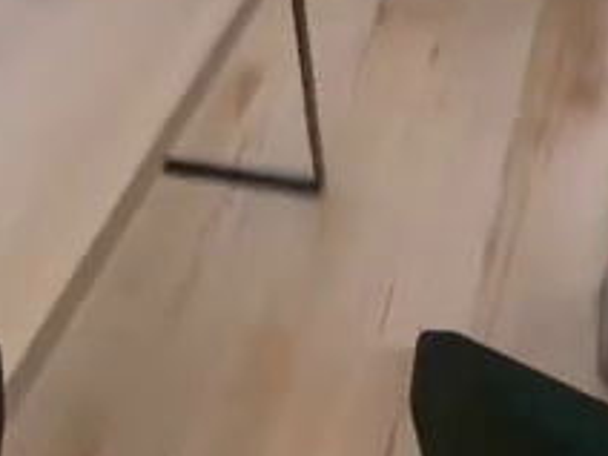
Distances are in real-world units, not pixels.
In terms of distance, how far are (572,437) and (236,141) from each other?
0.440m

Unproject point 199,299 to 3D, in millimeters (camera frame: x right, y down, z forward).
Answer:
(-51, 34, 437)

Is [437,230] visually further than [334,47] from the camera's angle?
No

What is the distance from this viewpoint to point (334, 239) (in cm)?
45.7

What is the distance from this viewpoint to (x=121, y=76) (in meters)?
0.317

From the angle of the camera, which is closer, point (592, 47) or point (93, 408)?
point (93, 408)

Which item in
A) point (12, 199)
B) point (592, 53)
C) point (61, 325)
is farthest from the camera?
point (592, 53)

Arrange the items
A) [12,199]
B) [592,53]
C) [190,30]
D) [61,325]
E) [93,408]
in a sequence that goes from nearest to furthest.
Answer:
1. [61,325]
2. [12,199]
3. [190,30]
4. [93,408]
5. [592,53]

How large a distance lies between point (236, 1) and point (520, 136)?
0.678ft

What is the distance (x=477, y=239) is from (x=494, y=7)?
0.188 metres

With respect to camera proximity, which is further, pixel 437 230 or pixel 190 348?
pixel 437 230

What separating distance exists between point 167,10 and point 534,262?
20.3cm

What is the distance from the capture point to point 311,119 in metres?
0.441

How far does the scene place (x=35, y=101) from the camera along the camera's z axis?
311 mm

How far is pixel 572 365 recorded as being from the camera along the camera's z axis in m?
0.400

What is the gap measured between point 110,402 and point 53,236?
0.504 feet

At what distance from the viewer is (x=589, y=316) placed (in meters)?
0.415

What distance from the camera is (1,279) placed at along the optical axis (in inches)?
10.04

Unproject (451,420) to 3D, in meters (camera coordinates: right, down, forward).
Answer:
(0.014, 0.020, 0.099)

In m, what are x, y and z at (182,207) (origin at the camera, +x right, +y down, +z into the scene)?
(-0.065, -0.010, 0.481)

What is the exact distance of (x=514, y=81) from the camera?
20.73 inches

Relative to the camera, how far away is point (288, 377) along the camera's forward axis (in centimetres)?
40.3

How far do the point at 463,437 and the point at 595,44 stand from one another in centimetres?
48.4
